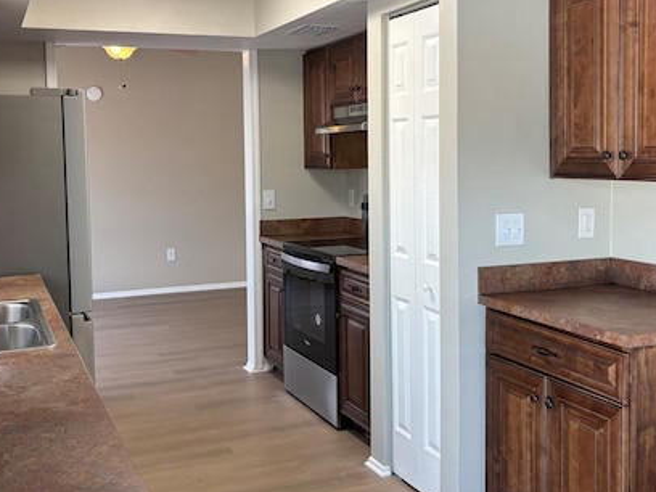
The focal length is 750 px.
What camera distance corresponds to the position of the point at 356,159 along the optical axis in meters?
4.68

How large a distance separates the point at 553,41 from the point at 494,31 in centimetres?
24

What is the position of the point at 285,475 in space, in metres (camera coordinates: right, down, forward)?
(-0.20, 1.04, 3.49)

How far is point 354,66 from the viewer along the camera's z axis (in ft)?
14.1

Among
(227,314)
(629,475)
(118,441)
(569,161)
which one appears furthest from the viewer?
(227,314)

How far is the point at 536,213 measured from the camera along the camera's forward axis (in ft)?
9.79

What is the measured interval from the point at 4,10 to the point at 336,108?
6.46ft

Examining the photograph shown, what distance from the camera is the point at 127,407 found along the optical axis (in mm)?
4341

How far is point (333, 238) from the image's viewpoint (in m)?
4.69

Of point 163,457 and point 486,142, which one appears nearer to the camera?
point 486,142

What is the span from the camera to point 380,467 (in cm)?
350

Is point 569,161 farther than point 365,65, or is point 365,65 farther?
point 365,65

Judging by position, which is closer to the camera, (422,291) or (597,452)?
(597,452)

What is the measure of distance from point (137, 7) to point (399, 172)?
1.84 metres

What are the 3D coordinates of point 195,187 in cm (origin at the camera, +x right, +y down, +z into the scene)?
(-139, -61, 779)

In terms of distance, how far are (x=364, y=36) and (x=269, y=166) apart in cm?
117

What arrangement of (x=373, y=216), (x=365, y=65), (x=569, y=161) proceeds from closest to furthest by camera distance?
1. (x=569, y=161)
2. (x=373, y=216)
3. (x=365, y=65)

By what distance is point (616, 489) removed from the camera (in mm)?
2339

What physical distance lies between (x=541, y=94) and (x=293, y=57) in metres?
2.37

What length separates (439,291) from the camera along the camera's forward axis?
301 cm

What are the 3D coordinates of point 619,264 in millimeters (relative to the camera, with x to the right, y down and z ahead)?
(1154, 70, 3077)

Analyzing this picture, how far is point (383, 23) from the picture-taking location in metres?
3.27

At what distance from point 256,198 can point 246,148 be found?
36 cm
